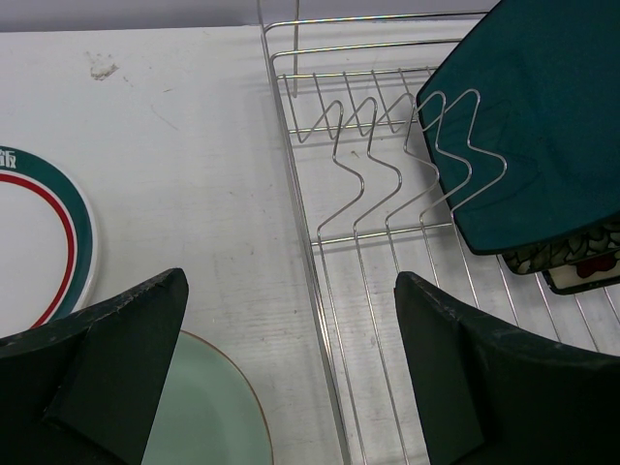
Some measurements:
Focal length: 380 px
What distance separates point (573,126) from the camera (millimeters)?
Around 244 millimeters

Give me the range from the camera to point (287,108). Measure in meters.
Around 0.385 meters

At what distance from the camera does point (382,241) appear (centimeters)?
Around 34.6 centimeters

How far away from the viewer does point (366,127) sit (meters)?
Around 0.384 meters

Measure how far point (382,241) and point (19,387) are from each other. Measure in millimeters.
Around 307 millimeters

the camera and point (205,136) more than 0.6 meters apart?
No

